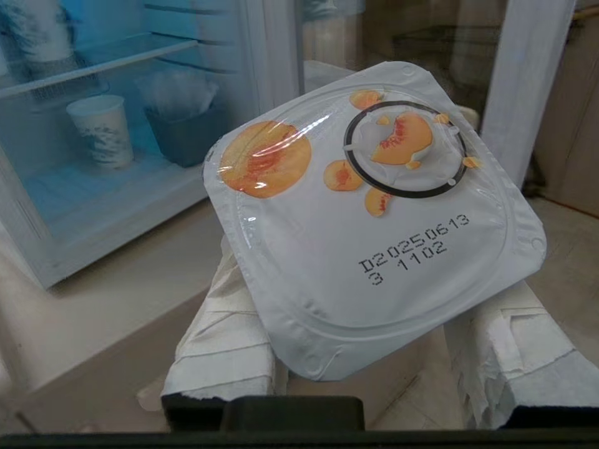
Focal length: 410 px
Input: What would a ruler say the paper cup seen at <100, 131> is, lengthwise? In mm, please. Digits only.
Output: 100
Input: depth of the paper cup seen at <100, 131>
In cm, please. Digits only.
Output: 56.1
